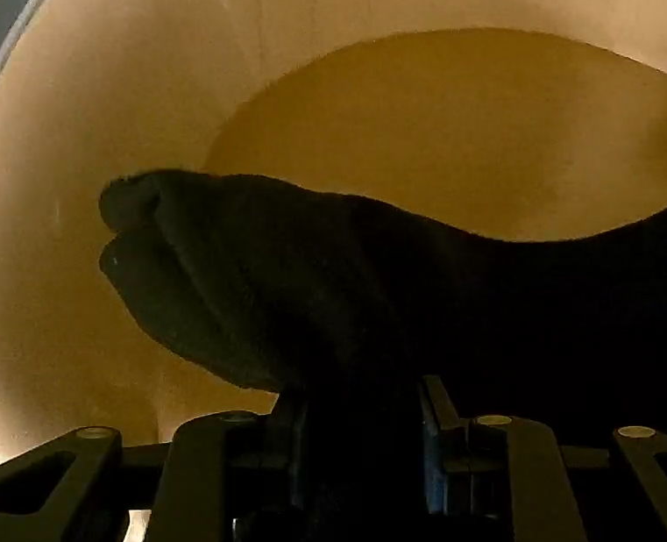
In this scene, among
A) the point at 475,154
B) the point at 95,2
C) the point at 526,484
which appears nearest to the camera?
the point at 526,484

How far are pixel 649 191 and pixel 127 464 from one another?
386mm

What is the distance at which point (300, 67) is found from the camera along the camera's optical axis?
47.3 cm

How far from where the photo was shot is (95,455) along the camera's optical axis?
89 mm

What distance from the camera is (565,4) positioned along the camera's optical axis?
44.7 cm

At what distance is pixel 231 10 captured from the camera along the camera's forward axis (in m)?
0.42

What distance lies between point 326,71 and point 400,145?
90 mm

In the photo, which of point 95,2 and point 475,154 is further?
point 475,154

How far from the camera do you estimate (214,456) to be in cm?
9.0

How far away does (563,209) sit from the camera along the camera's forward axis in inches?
15.35

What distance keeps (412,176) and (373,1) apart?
14.9 cm

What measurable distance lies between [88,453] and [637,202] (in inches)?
15.05

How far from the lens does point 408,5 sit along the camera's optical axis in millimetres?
463

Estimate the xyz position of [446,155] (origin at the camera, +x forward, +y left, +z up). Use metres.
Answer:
(0.420, -0.074, 0.075)

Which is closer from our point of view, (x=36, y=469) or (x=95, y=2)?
(x=36, y=469)

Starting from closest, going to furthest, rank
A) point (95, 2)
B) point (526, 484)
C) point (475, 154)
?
point (526, 484) → point (95, 2) → point (475, 154)

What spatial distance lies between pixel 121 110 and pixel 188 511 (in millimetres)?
303

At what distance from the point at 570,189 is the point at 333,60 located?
202mm

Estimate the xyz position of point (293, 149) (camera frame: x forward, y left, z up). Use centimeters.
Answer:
(43.5, 2.7, 8.2)

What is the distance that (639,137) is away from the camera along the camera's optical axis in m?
0.41

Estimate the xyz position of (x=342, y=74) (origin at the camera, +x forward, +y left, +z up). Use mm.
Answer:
(466, -6, 144)

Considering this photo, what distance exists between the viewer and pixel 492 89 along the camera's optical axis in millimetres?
445
